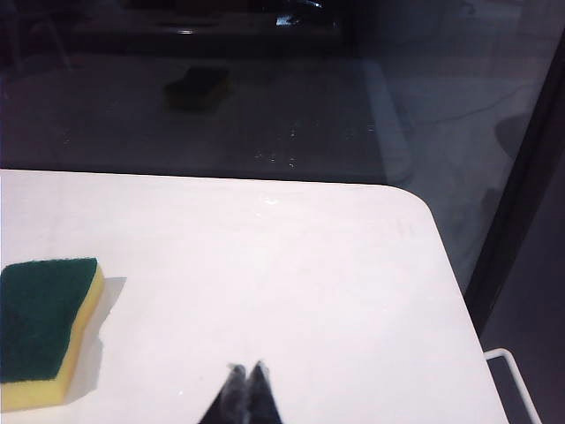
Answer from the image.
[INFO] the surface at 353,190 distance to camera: 45 cm.
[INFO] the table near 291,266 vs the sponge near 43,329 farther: The table.
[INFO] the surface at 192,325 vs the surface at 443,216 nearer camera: The surface at 192,325.
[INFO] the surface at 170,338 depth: 29 cm.
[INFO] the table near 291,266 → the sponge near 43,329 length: 19 cm.
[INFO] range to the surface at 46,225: 39 cm.
